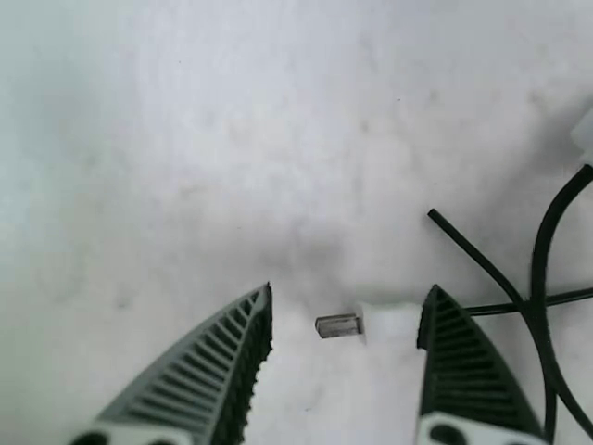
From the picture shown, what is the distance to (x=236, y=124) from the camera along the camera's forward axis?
17.1 centimetres

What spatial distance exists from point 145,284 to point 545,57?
0.180 meters

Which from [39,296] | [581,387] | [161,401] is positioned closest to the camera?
[161,401]

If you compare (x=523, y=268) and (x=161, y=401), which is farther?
(x=523, y=268)

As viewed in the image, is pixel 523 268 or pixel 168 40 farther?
pixel 168 40

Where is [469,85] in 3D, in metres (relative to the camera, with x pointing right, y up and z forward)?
(0.067, 0.054, 0.164)

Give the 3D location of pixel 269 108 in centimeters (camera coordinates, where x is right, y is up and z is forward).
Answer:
(-1.1, 4.7, 17.0)

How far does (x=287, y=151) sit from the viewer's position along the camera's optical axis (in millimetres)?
168

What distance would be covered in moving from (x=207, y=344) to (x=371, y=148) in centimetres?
10.1

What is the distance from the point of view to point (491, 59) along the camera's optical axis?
16.4 centimetres

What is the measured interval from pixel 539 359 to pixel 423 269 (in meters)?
0.052

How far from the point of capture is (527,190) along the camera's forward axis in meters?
0.158

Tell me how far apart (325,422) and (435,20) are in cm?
16.2

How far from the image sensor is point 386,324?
150 millimetres

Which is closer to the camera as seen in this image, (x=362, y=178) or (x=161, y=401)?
(x=161, y=401)

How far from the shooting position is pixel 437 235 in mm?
160

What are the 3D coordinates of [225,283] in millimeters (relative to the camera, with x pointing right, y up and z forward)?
(-28, -24, 166)

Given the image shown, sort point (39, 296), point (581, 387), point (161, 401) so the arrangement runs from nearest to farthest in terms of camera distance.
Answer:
1. point (161, 401)
2. point (581, 387)
3. point (39, 296)

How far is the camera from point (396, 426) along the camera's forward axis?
15.6 cm

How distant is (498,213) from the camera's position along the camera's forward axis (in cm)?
15.9

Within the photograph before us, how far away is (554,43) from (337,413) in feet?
0.540

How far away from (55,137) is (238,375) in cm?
14.1

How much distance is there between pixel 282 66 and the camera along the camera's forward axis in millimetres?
171
